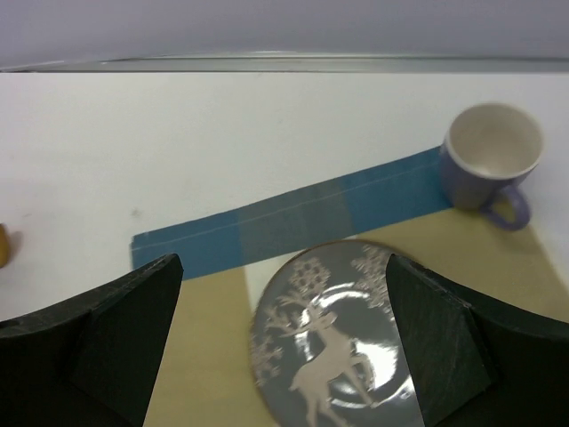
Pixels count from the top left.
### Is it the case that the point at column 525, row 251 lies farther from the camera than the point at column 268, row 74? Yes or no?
no

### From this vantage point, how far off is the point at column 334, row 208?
42.6 centimetres

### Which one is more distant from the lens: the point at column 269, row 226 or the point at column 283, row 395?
the point at column 269, row 226

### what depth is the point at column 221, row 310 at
40.6 centimetres

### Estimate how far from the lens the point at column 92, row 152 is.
55.6 centimetres

